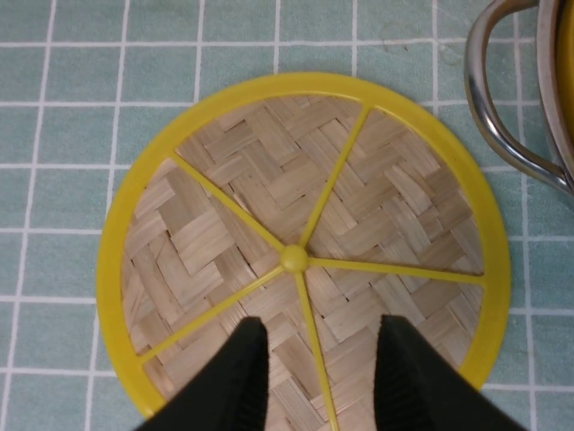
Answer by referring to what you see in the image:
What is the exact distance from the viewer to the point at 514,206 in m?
0.298

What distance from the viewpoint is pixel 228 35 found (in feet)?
1.103

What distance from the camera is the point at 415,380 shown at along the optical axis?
0.086 m

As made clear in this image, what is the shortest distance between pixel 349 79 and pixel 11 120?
0.206 meters

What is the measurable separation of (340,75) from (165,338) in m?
0.176

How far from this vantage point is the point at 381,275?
278mm

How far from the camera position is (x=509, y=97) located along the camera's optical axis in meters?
0.312

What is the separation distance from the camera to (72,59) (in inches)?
13.51

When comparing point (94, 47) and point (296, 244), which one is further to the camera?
point (94, 47)

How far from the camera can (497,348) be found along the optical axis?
0.272m

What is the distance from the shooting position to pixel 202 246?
0.294 metres

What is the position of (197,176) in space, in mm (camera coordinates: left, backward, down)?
(50, -304, -22)

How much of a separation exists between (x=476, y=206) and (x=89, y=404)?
0.236 meters

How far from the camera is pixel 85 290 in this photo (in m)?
0.314

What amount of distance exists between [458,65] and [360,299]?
6.00 inches

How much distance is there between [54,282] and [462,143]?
9.73 inches

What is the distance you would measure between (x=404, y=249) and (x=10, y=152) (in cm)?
24.1

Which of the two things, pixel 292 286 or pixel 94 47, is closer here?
pixel 292 286

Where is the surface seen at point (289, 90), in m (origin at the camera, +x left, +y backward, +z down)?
(-0.001, -0.312, -0.072)

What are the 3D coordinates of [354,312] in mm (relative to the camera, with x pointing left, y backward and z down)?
(-35, -276, 50)
